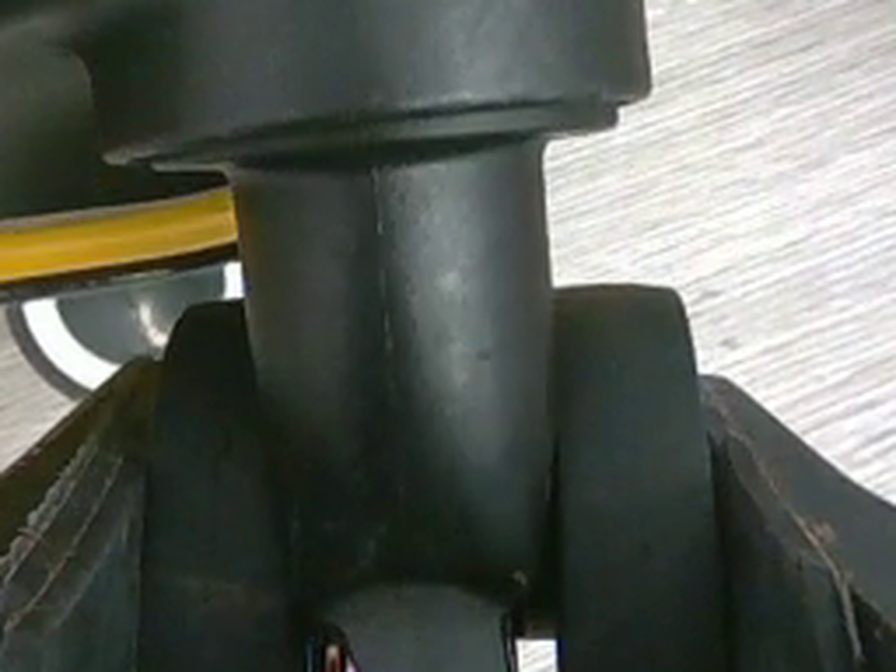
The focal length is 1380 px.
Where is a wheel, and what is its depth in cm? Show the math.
Position in the image: (645, 649)
Opposite edges: (557, 572), (721, 571)
Apparent size = √((721 - 557)² + (572 - 571)²) = 164 px
True size ≈ 1.3 cm
Depth = focal length × true size / apparent size = 1380 × 1.3 / 164 = 10.9 cm
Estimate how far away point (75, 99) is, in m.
0.10
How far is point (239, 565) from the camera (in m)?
0.10
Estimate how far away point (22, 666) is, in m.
0.08
